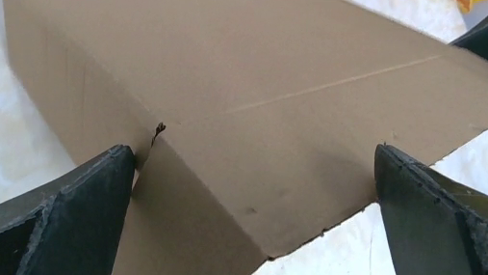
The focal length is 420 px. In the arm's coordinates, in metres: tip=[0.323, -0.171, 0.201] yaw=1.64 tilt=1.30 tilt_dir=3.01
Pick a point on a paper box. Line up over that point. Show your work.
Paper box: at (281, 79)
Where the gripper would land: (253, 155)
Offset right in the image ≈ 0.031 m
Offset up in the image ≈ 0.046 m
Image right, in the arm's axes = (cos(yaw), sin(yaw)) = (cos(1.64), sin(1.64)) = (-0.069, 0.998)
Image up, in the arm's axes = (-sin(yaw), cos(yaw)) = (-0.998, -0.069)
Move = offset right × image right + offset up × image up = 0.031 × (-0.069, 0.998) + 0.046 × (-0.998, -0.069) = (-0.048, 0.028) m
New position = tip + move = (0.323, -0.171) + (-0.048, 0.028) = (0.275, -0.143) m
Distance to move = √((-0.048)² + 0.028²) = 0.056 m
Lined up to begin with (within 0.02 m)? 0.056 ≥ 0.02, so no
